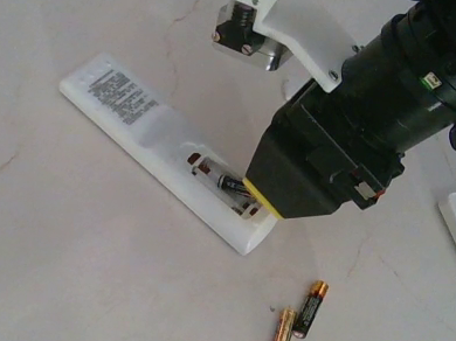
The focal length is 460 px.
Measure the width of the open remote from the image. Give it in cm. Return JSON.

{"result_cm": 4.7}

What's the depth of the open remote in this frame in cm? Return JSON.

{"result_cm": 32.3}

